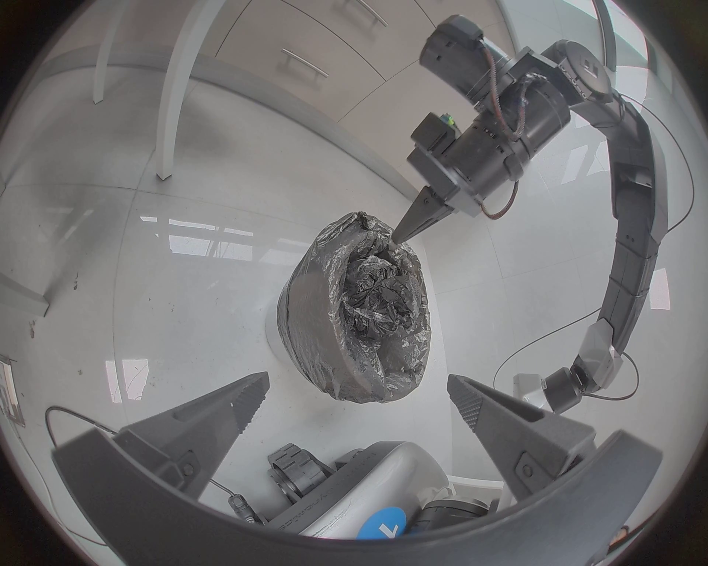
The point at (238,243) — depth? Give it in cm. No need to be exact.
The depth is 36cm.
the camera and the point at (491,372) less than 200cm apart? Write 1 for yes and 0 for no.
1
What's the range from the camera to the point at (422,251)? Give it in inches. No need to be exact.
44in from the camera.
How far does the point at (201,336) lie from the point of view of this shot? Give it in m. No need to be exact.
Maybe 0.27m.
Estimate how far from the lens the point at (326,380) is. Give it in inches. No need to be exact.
I'd estimate 8in.
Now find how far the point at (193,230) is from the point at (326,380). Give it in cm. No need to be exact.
Roughly 36cm in a straight line.
